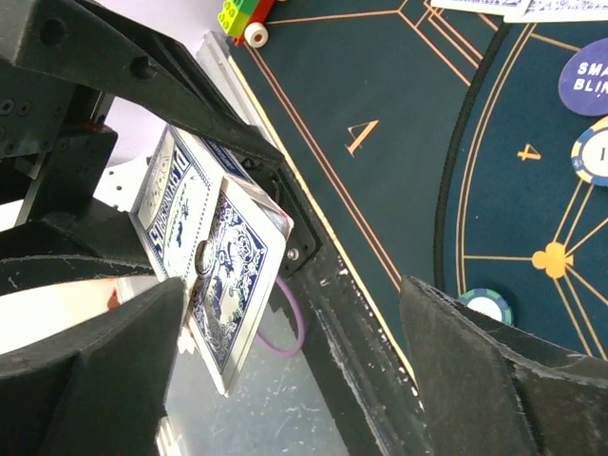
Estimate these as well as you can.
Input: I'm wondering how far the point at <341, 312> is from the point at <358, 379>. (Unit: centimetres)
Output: 6.9 cm
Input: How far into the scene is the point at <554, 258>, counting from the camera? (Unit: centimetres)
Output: 28.5 cm
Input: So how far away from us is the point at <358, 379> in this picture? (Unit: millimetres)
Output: 415 mm
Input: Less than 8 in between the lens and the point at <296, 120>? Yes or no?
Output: no
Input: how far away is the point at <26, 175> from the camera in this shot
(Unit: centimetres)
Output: 16.5 cm
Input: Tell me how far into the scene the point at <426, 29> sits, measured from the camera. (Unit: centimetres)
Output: 35.9 cm
